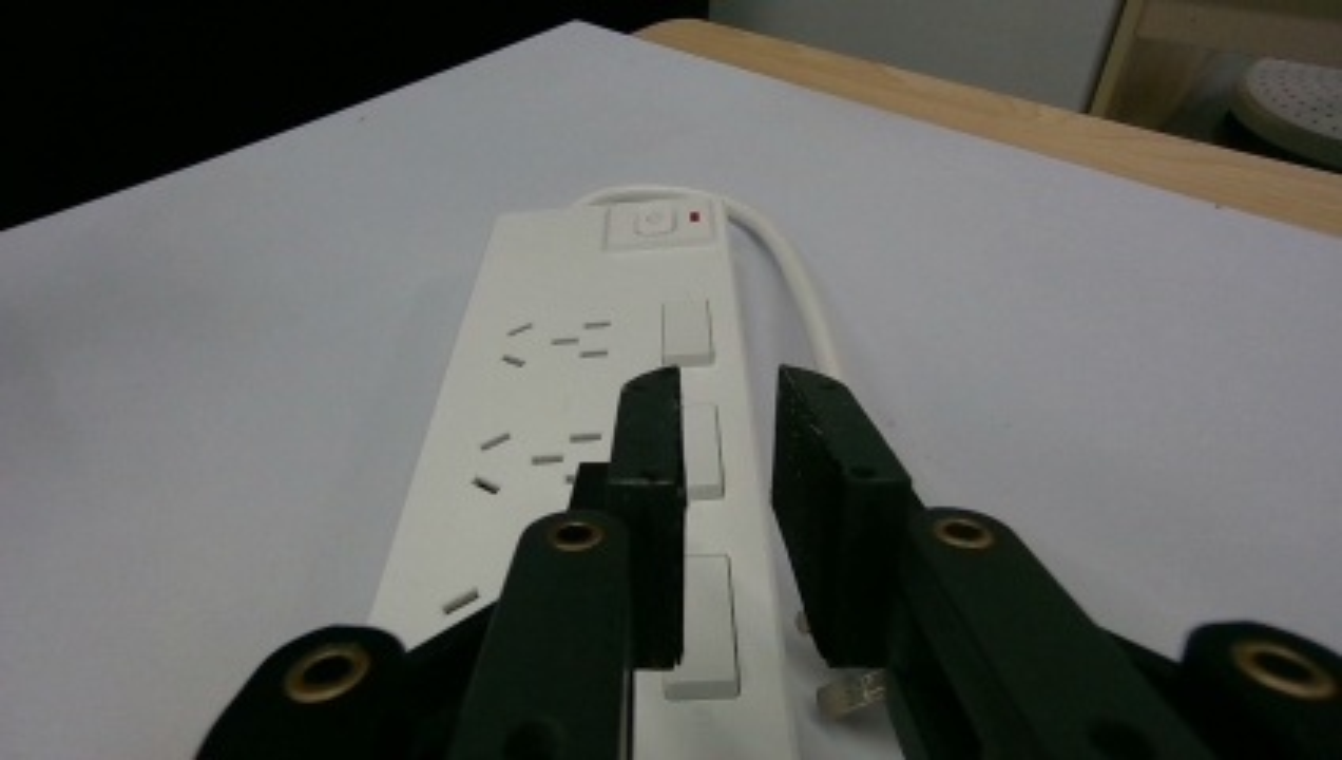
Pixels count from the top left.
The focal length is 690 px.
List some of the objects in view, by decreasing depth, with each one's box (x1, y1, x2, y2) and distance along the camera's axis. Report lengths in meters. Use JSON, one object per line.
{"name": "white round stool", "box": [1231, 60, 1342, 168], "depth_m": 1.328}
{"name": "white power strip", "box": [370, 196, 798, 760], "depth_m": 0.211}

